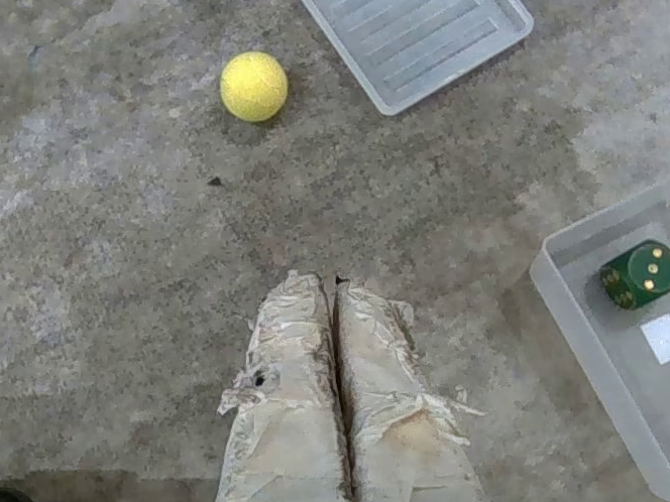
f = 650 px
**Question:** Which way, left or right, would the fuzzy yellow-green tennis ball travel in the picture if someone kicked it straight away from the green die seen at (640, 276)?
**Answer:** Left.

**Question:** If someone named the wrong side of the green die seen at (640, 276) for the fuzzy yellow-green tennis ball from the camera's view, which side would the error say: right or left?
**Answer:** Right.

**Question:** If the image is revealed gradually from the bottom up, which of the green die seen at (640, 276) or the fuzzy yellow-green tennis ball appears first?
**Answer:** The green die.

